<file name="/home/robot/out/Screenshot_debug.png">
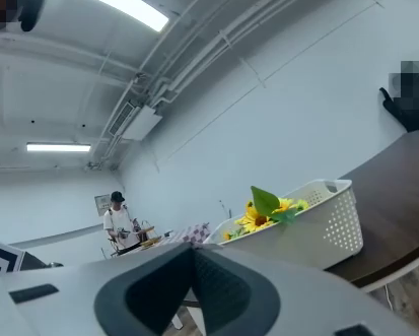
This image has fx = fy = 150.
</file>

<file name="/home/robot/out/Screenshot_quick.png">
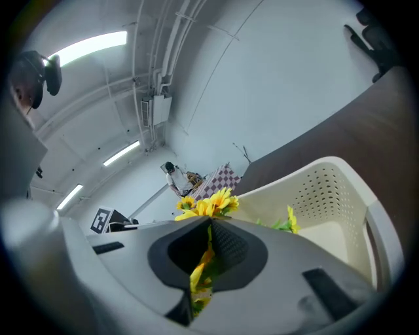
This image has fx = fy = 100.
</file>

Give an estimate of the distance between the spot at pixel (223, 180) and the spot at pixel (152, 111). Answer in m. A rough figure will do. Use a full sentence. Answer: A string stretched from the spot at pixel (223, 180) to the spot at pixel (152, 111) would measure 2.3 m.
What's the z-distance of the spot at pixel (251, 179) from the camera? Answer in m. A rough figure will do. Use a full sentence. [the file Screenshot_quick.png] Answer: From where the picture was taken, the spot at pixel (251, 179) is about 0.5 m away.
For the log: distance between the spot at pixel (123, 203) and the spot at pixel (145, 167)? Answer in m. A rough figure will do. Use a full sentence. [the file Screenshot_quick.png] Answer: The distance separating the spot at pixel (123, 203) and the spot at pixel (145, 167) is roughly 1.6 m.
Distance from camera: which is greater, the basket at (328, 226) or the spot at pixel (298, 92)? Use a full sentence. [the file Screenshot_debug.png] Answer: For the basket at (328, 226) versus the spot at pixel (298, 92), the deeper object is the spot at pixel (298, 92).
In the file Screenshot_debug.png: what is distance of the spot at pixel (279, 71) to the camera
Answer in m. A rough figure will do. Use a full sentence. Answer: The camera depth at the spot at pixel (279, 71) is 1.8 m.
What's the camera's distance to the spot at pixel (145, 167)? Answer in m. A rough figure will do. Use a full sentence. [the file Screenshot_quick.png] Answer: The spot at pixel (145, 167) appears at a camera distance of 3.6 m.
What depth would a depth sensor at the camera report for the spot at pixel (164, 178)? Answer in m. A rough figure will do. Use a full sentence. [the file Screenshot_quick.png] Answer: The spot at pixel (164, 178) lies at roughly 3.8 m from the camera.
